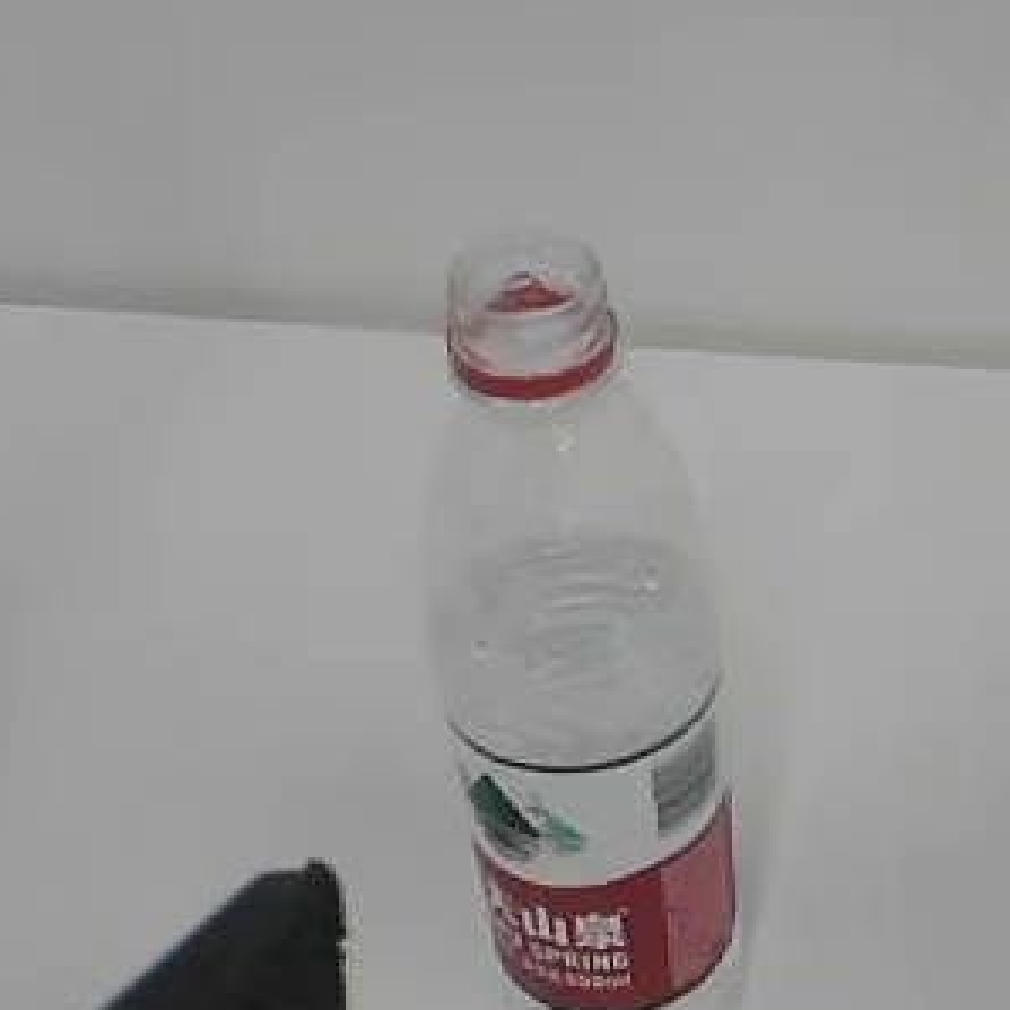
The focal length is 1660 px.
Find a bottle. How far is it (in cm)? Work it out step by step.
Pixel: (574, 625)
Endpoints: (438, 678), (716, 638)
Apparent span = √((716 - 438)² + (678 - 638)²) = 281 px
Physical span ≈ 5.8 cm
Depth = focal length × physical span / apparent span = 1660 × 5.8 / 281 = 34.3 cm
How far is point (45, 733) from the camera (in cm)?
52.4
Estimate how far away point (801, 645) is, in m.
0.544
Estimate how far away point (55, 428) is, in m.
0.640
